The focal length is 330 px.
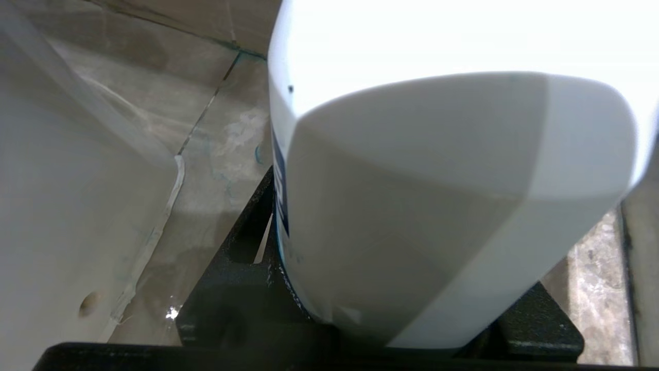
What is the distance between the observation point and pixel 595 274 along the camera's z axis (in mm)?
239

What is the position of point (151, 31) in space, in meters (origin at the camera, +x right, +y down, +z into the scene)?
(-0.190, -0.159, 0.349)

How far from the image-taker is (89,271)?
0.667 ft

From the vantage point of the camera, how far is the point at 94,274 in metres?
0.21

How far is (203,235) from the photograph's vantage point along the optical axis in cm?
28.0

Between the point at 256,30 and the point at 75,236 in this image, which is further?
the point at 256,30

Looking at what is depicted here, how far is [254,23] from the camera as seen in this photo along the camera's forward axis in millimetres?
324

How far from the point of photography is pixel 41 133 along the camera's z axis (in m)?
0.16

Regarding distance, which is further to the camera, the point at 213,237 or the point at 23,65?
the point at 213,237

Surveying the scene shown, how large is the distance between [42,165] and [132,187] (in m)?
0.07

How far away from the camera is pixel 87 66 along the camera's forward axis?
1.056 ft

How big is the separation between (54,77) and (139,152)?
66 mm

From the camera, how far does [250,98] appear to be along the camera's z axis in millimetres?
329

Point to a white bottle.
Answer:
(412, 206)

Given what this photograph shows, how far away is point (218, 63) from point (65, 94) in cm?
18.1

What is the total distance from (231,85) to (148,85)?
79 mm

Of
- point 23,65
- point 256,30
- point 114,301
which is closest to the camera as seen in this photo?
point 23,65

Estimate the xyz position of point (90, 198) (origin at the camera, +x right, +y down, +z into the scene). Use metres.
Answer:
(-0.142, 0.009, 0.194)
